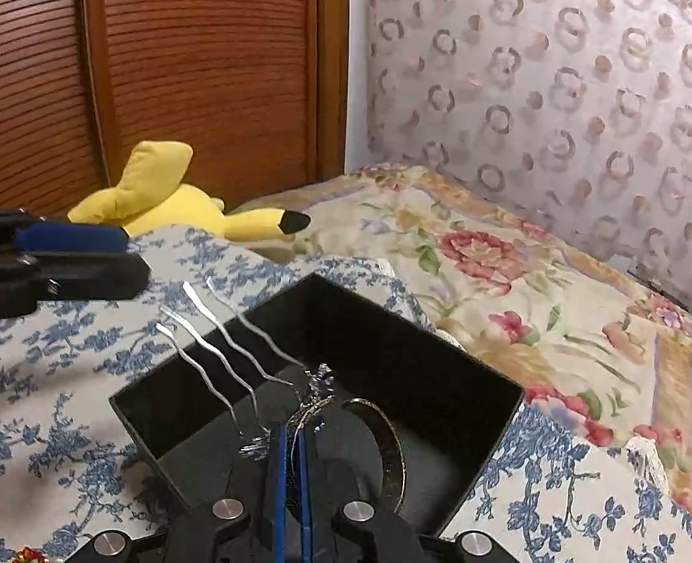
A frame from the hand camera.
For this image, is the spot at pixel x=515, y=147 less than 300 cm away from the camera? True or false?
true
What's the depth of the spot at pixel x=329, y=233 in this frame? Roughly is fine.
roughly 92 cm
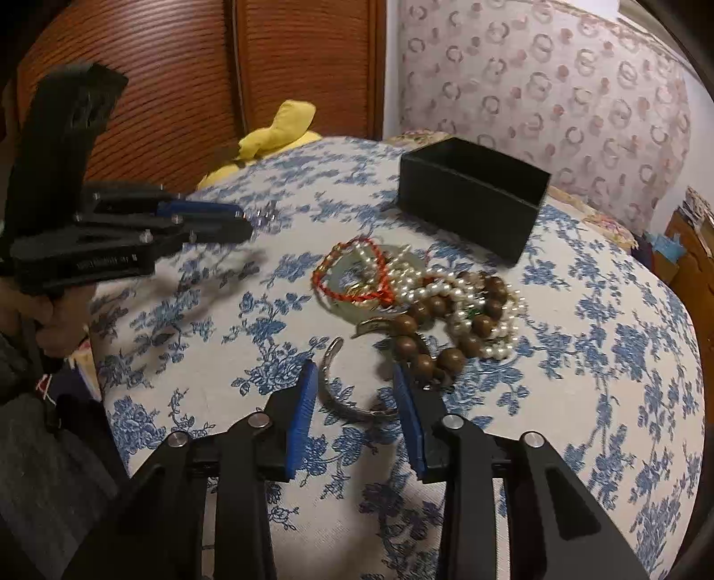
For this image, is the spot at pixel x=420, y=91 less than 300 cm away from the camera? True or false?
true
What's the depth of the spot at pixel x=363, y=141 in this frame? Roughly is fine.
roughly 42 cm
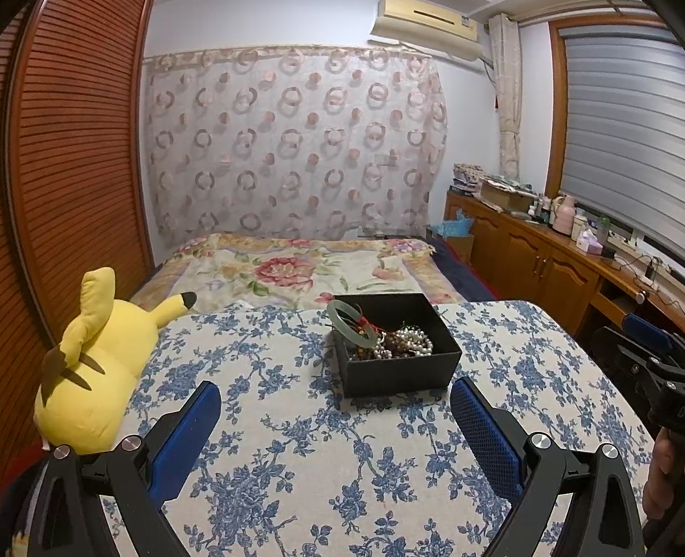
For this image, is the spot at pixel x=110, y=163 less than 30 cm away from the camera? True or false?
false
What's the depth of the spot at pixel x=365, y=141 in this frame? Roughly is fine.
roughly 198 cm
